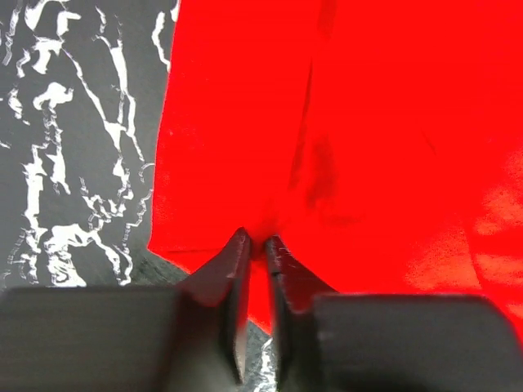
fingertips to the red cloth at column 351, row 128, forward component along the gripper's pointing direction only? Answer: 2.8 cm.
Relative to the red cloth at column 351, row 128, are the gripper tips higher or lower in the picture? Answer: Lower.
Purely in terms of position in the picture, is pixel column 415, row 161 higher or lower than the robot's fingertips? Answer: Higher.
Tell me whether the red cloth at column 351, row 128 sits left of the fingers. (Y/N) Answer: N
